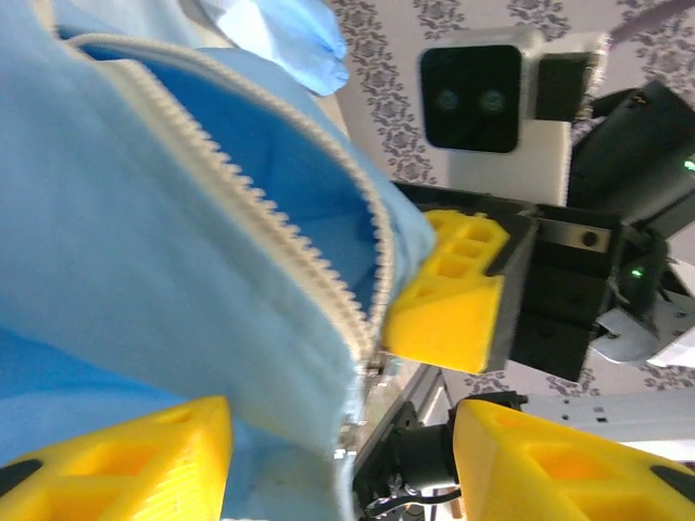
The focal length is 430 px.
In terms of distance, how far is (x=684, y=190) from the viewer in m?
0.209

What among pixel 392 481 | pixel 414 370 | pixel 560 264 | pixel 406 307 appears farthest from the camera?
pixel 414 370

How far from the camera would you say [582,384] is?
2.257 feet

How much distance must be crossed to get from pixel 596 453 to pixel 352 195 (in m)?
0.077

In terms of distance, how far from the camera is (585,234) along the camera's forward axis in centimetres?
16.7

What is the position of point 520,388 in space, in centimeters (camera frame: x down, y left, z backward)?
(21.1, -30.7, -72.2)

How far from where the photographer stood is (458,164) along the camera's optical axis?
194mm

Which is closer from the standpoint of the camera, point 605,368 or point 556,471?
point 556,471

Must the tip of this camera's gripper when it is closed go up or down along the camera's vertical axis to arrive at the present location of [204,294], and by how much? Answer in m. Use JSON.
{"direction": "up", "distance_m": 0.027}

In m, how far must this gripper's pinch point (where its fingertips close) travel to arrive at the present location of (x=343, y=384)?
0.008

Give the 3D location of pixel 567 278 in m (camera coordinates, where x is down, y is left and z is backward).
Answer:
(0.006, -0.091, -0.170)

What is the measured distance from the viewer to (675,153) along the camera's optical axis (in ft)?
0.650

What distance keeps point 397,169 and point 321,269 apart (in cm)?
70.2

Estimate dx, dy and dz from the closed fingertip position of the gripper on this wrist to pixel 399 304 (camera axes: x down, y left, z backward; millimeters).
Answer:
(-22, -17, -34)

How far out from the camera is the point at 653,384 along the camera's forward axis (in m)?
0.652

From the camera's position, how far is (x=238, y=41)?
17.69 inches

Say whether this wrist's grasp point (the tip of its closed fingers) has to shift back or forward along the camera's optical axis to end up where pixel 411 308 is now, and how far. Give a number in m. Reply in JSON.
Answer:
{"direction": "forward", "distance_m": 0.033}

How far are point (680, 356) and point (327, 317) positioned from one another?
11.90 inches

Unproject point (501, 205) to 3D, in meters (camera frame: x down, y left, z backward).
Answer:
(-0.023, -0.064, -0.168)

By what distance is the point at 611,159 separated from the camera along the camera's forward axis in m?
0.212

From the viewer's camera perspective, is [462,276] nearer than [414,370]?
Yes

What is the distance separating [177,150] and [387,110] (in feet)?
2.381

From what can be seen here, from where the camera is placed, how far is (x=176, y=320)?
101 millimetres

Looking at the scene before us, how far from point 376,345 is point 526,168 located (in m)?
0.110

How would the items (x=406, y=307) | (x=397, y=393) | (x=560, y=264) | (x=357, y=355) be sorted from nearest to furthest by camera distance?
(x=357, y=355) → (x=406, y=307) → (x=560, y=264) → (x=397, y=393)

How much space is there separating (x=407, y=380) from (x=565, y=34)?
576 mm

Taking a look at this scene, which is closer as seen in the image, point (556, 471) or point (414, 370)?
point (556, 471)
